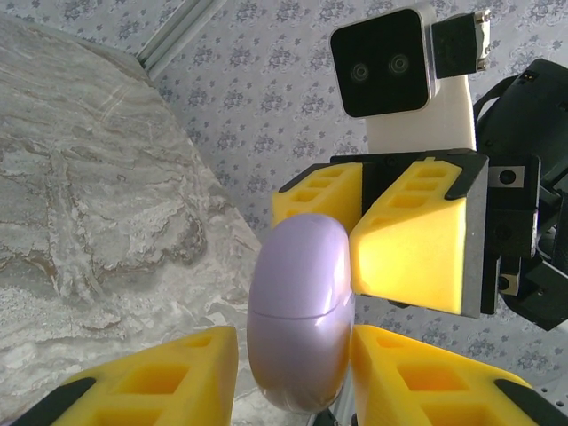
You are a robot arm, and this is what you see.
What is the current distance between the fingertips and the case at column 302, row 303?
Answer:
32mm.
